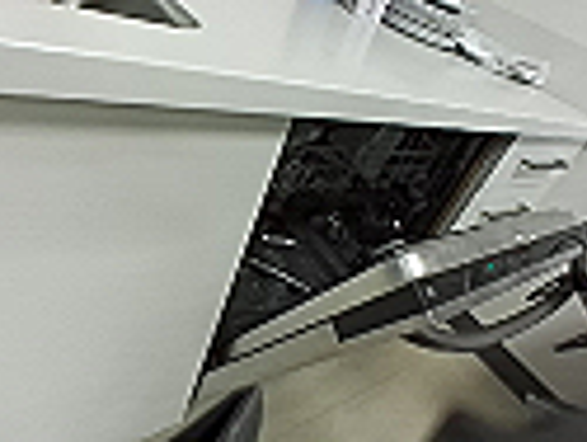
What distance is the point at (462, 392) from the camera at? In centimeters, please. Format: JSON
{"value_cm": 142.9}
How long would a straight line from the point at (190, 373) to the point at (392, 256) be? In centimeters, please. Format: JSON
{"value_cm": 36.6}
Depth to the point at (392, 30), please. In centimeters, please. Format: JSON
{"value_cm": 99.7}
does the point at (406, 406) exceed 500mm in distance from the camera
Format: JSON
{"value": true}
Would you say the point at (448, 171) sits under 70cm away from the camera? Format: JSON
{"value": false}
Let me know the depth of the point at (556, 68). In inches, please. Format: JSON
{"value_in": 47.3}
